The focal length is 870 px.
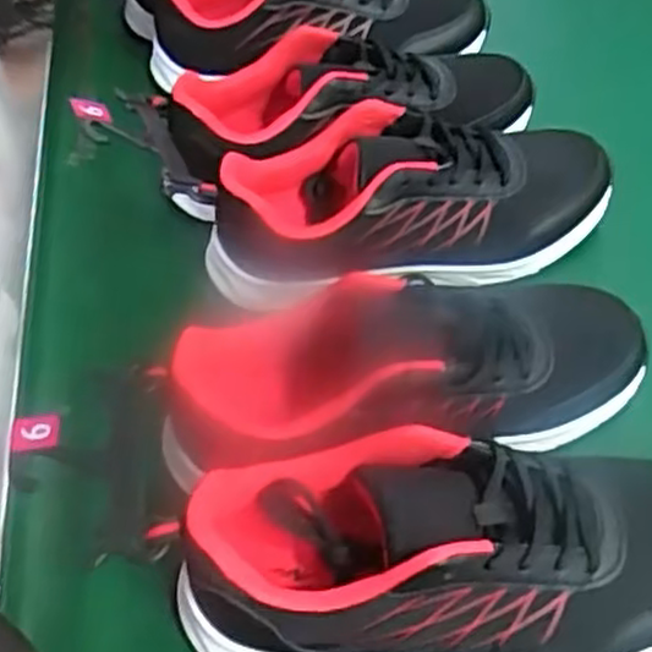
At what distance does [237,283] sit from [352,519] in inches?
7.60

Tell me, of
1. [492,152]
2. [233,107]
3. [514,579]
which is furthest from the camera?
[233,107]

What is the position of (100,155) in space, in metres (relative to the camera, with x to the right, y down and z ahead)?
(-0.165, -0.124, 0.634)

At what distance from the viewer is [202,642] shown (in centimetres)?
40.8

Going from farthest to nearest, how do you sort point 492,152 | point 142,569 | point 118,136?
point 492,152 > point 118,136 > point 142,569

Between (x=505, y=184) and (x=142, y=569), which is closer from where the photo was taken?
(x=142, y=569)

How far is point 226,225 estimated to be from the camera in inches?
20.72

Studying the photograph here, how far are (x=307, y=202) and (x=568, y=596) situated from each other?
0.307 m

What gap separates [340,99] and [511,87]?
0.439 feet

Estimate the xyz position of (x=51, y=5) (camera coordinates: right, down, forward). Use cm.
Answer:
(-23.5, -27.5, 74.0)

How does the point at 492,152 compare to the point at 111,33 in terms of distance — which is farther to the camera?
the point at 111,33

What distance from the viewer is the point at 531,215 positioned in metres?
0.547

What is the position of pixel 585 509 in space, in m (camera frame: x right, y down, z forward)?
(0.116, 0.082, 0.395)

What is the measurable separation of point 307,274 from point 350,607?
22.9 cm

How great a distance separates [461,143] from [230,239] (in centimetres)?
15.6

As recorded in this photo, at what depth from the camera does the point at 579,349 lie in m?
0.468

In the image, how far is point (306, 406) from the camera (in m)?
0.429

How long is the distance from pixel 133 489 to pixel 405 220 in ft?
0.743

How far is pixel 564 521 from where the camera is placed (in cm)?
38.9

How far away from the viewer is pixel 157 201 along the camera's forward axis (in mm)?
613

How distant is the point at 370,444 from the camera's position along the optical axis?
0.400 meters

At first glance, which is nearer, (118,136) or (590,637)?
(590,637)

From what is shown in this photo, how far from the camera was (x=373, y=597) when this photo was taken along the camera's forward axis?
364mm
